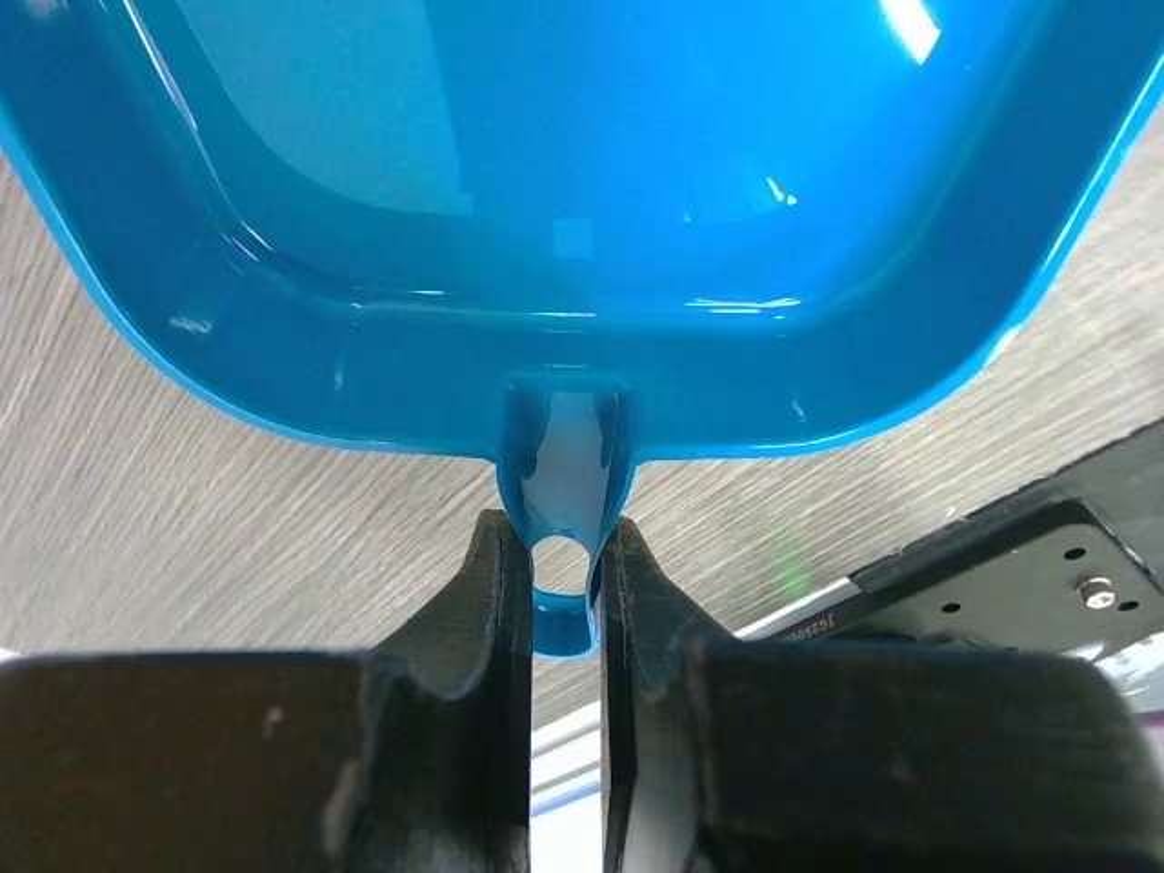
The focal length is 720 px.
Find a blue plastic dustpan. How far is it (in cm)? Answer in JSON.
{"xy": [571, 244], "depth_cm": 10.9}
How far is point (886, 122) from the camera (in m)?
0.096
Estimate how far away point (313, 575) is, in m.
0.247
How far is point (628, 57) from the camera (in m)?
0.093
